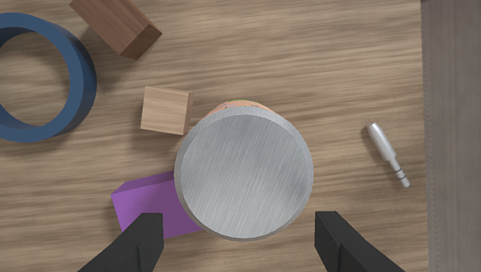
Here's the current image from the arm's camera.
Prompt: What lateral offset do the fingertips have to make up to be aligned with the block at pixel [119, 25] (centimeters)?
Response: Approximately 8.1 centimeters to the left.

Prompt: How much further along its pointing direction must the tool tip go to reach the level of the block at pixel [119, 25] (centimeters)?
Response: Still 9.0 centimeters.

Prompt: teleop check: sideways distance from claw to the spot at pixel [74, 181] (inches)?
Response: From here, 5.6 inches to the left.

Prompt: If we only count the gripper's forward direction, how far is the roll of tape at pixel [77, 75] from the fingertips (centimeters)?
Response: 10.8 centimeters or so.

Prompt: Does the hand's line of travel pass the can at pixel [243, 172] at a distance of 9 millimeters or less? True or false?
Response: False

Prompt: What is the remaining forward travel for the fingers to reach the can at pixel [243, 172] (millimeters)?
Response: Estimated 24 millimeters.

